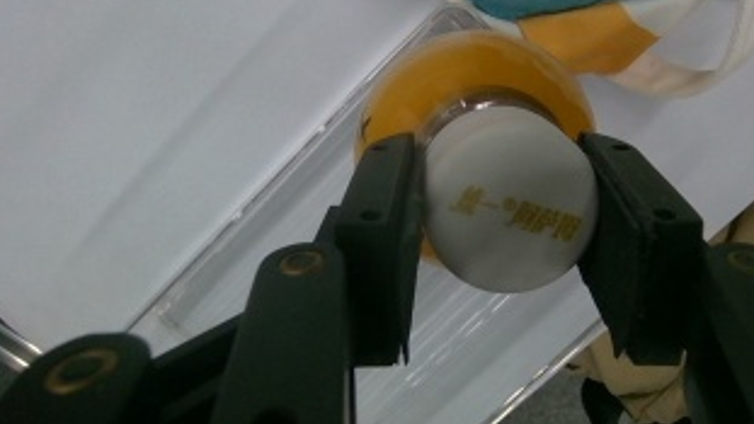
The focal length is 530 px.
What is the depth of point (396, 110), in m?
0.120
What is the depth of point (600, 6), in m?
0.208
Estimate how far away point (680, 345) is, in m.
0.077
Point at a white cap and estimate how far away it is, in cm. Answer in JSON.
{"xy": [507, 204], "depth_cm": 8.8}
